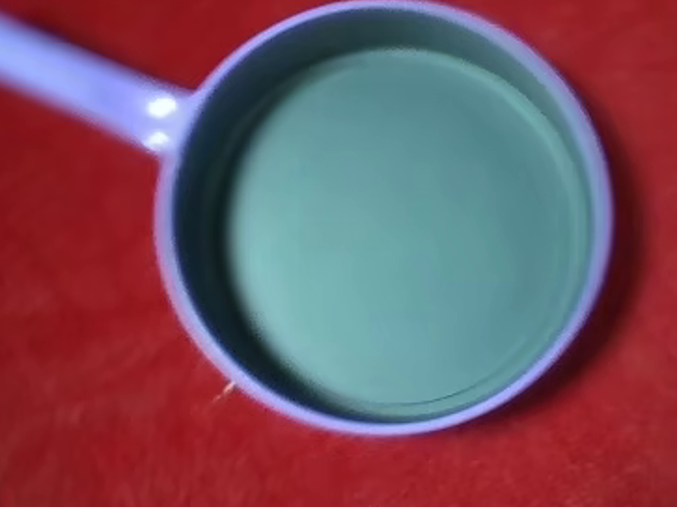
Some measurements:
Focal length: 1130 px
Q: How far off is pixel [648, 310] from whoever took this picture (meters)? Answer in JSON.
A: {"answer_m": 0.383}
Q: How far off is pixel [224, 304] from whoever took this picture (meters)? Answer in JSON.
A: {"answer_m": 0.395}
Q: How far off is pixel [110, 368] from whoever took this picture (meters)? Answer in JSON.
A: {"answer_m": 0.404}
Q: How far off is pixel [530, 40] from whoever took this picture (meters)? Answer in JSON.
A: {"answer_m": 0.403}
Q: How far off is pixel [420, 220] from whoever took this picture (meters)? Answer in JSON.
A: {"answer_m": 0.393}
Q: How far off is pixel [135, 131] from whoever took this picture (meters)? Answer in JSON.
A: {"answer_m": 0.376}
